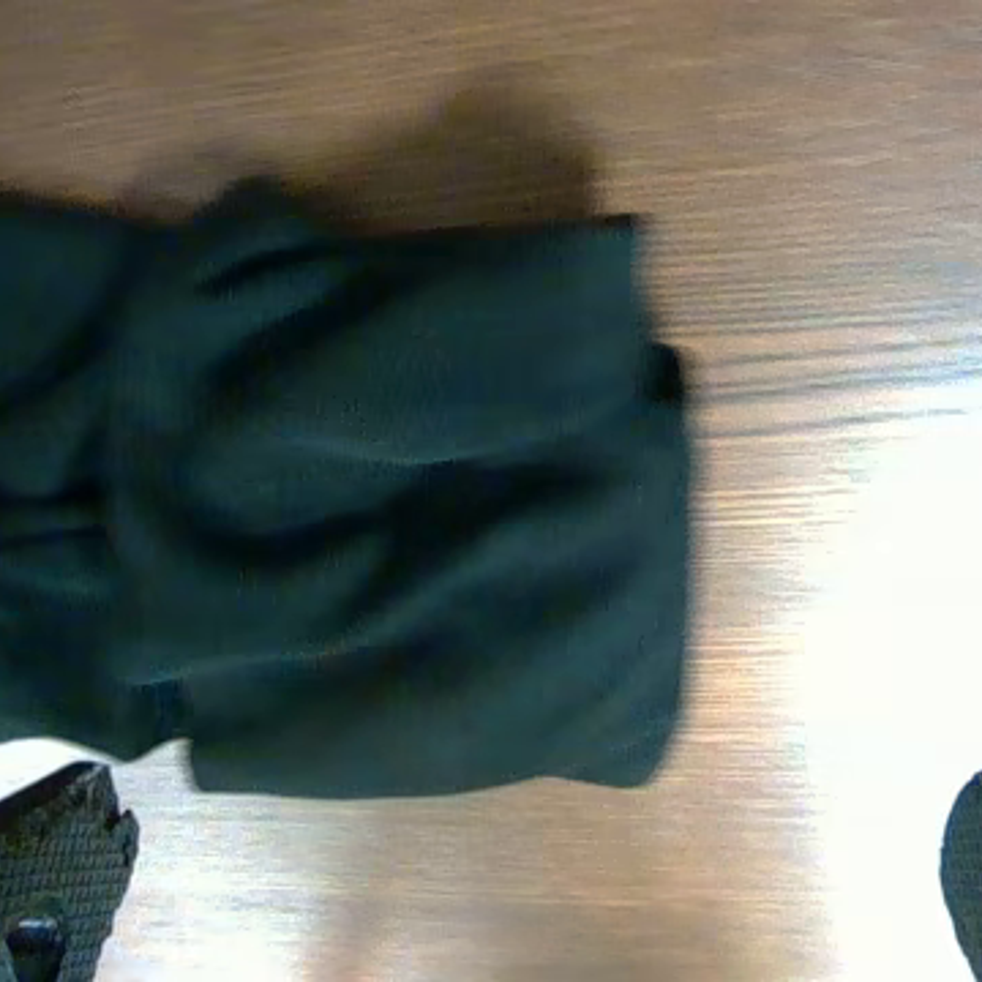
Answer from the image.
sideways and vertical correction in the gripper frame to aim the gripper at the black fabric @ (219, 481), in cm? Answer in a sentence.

To center the black fabric @ (219, 481) on the tool axis, the gripper moves 8.1 centimeters to the left and 2.1 centimeters down.

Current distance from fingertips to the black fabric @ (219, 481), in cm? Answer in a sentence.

From the end effector fingertips to the black fabric @ (219, 481) it is 15.8 centimeters.

